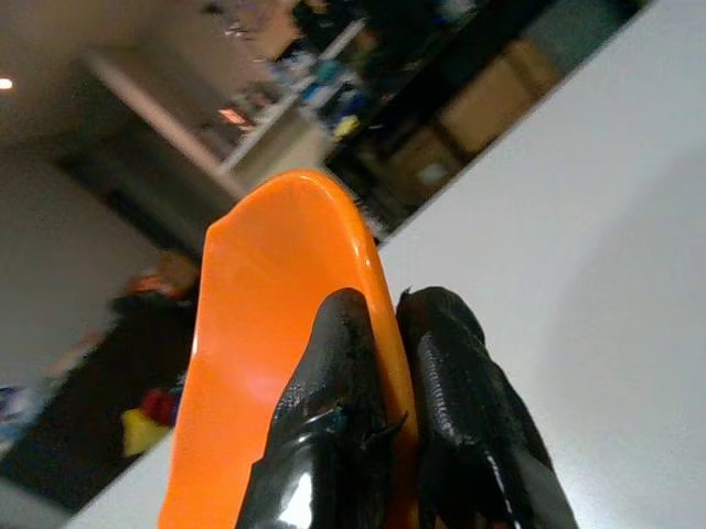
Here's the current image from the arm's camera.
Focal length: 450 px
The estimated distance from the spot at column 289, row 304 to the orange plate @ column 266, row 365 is 0.03 m.
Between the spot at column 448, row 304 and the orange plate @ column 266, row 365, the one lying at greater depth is the orange plate @ column 266, row 365.
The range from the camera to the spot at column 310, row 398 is 0.06 m.
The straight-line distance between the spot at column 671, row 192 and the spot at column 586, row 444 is 0.20 m.
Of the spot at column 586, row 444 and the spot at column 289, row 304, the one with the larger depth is the spot at column 586, row 444.
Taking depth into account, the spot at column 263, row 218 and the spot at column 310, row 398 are 0.09 m apart.
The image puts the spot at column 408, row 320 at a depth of 0.08 m.
